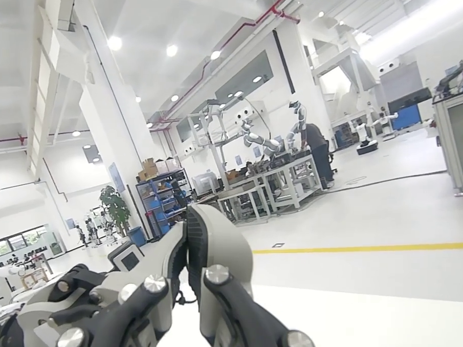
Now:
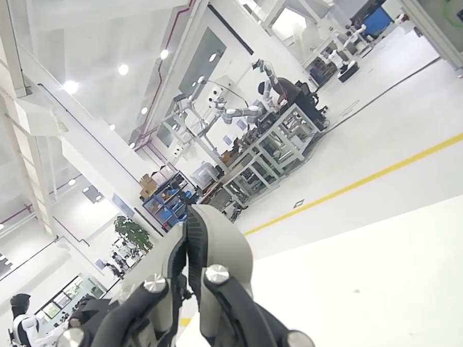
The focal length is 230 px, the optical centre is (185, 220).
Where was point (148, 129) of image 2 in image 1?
[171, 117]
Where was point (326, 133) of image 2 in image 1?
[327, 193]
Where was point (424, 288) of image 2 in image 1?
out of view
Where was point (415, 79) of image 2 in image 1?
[418, 179]
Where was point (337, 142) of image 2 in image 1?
[333, 205]
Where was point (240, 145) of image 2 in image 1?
[248, 170]
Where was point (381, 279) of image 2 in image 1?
[331, 345]
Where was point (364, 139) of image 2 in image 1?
[355, 213]
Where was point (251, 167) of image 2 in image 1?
[250, 194]
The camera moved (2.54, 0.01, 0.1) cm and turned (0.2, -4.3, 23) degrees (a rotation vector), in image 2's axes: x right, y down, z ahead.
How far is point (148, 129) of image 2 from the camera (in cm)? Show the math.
In image 1: (171, 117)
Lens distortion: small
With the camera's turn undone = (171, 117) rotated by (-0.2, 4.3, -23) degrees = (149, 129)
Disparity in x = 149 - 148 = 1 px, too small to triangulate
Depth ≈ 721.7 cm
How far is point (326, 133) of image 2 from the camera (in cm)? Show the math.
In image 1: (327, 193)
Lens distortion: small
With the camera's turn undone = (327, 193) rotated by (-0.2, 4.3, -23) degrees = (328, 133)
Disparity in x = 328 - 326 = 2 px, too small to triangulate
Depth ≈ 402.4 cm
